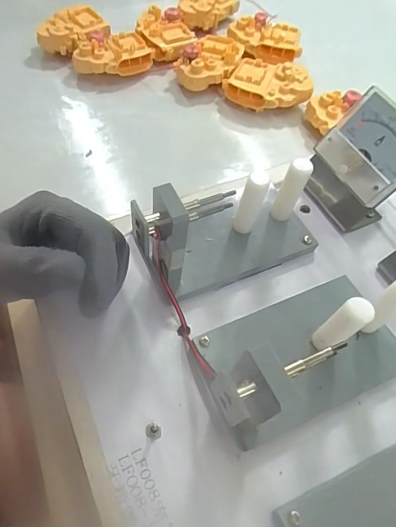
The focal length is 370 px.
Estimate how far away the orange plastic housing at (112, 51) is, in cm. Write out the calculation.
Opposite edges: (72, 54), (153, 54)
Physical size ~ 10.7 cm
Apparent size = 153 - 72 = 81 px
Depth = focal length * physical size / apparent size = 370 * 10.7 / 81 = 48.9 cm
